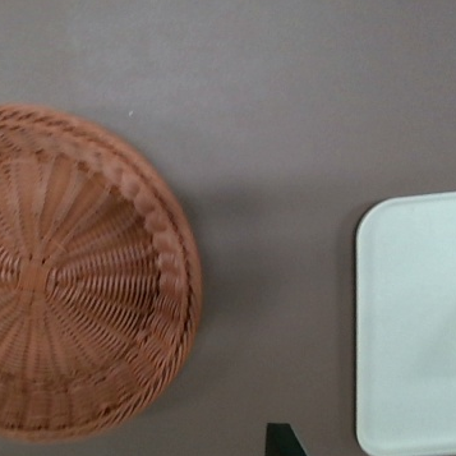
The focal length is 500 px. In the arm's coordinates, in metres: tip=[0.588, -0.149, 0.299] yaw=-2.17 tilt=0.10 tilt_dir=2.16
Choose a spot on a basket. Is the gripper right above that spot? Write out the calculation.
Basket: at (24, 258)
Spot straight below the gripper: (156, 249)
Gap right in the image ≈ -0.117 m
Gap up in the image ≈ -0.008 m
Image right, in the arm's axes = (cos(yaw), sin(yaw)) = (cos(-2.17), sin(-2.17)) = (-0.564, -0.826)
Image up, in the arm's axes = (-sin(yaw), cos(yaw)) = (0.826, -0.564)
Move = gap right · image right + gap up · image up = -0.117 · (-0.564, -0.826) + (-0.008) · (0.826, -0.564) = (0.059, 0.101) m
New position = tip + move = (0.588, -0.149) + (0.059, 0.101) = (0.647, -0.048) m
Distance to move = √(0.059² + 0.101²) = 0.117 m
Lined up (within 0.02 m)? 0.117 ≥ 0.02, so no
